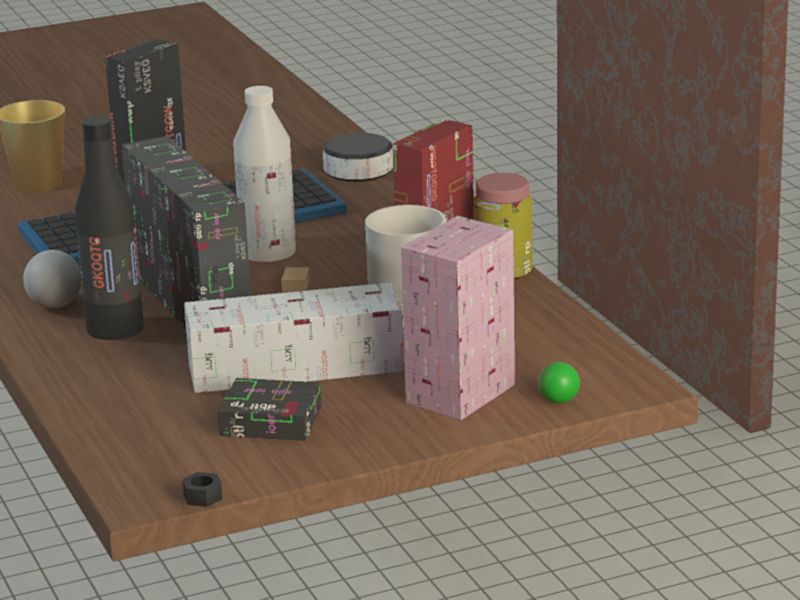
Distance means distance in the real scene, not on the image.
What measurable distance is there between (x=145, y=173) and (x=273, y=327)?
0.274 m

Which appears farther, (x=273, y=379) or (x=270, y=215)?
(x=270, y=215)

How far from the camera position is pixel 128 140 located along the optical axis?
270.8 cm

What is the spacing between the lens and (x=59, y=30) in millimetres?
3346

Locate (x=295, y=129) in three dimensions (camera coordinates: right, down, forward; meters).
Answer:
(-0.134, -0.219, 2.930)

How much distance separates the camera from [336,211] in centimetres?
265.8

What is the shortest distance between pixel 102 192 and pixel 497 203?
42.4 centimetres

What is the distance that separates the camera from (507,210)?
7.985 feet

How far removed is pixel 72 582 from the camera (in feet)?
11.400

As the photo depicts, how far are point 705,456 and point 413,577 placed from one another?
1.978 feet

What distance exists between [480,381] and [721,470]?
1617 mm

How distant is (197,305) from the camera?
89.54 inches

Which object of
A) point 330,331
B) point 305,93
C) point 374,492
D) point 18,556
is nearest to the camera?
point 374,492

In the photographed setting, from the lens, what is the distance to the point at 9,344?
7.763ft

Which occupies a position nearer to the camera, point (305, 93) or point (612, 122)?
point (305, 93)

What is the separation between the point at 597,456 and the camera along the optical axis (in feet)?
12.430

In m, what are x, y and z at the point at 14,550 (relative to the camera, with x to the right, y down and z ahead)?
(-0.603, 0.392, 3.568)
